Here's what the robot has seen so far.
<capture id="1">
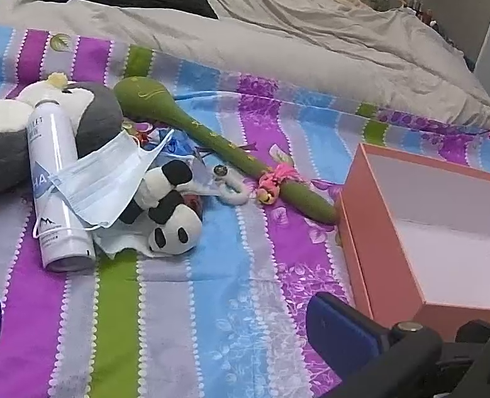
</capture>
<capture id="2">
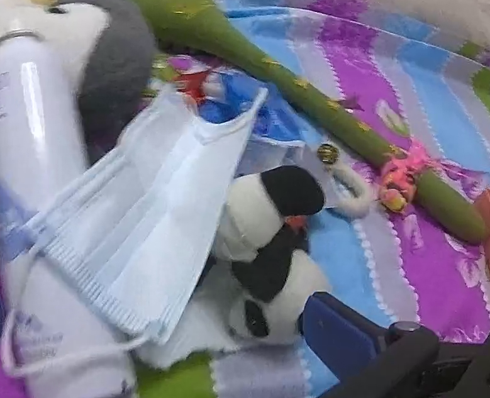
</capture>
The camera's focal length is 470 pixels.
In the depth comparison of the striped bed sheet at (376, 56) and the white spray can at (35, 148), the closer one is the white spray can.
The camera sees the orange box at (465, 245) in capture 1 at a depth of 71.4 cm.
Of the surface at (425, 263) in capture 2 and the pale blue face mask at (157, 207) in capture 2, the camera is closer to the pale blue face mask at (157, 207) in capture 2.
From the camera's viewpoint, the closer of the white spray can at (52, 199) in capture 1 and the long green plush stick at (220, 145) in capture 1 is the white spray can.
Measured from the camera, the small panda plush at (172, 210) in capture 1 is 54.4 cm away.
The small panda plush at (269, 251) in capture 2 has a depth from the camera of 27.6 cm.
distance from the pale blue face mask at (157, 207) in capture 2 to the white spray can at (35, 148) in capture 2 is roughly 7.6 cm
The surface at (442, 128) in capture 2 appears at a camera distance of 52.6 cm.
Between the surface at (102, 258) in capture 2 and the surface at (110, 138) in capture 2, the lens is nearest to the surface at (102, 258) in capture 2.
